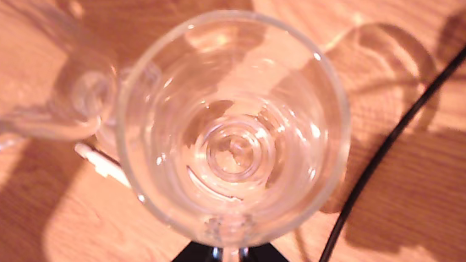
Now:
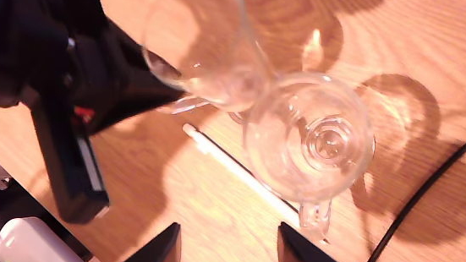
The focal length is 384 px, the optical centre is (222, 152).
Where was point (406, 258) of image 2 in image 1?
out of view
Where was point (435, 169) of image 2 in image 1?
[372, 154]
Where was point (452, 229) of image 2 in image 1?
[403, 226]
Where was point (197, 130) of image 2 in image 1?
[93, 149]
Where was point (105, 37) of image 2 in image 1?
moved
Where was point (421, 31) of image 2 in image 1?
out of view
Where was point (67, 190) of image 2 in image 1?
moved
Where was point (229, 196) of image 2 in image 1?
[142, 224]
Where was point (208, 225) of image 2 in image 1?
out of view
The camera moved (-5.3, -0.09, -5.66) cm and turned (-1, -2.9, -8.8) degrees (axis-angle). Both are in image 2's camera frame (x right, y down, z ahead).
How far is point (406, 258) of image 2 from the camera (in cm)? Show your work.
Match in image 1: out of view, so can't triangulate
Depth ≈ 26.5 cm
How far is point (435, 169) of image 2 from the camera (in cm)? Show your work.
Match in image 1: (372, 154)
Lens distortion: small
Without the rotation = (372, 154) rotated by (1, 2.9, 8.8) degrees = (393, 172)
Parallax in x = 393 - 435 = -42 px
Pixels from centre = 393 - 222 = 171 px
Depth = (focal length × move right - pixels from centre × move ahead) / parallax = (384 × (-5.3) - 171 × (-5.66)) / (-42) = (-2035.2 - (-967.86)) / (-42) = -1067.34 / (-42) = 25.4 cm
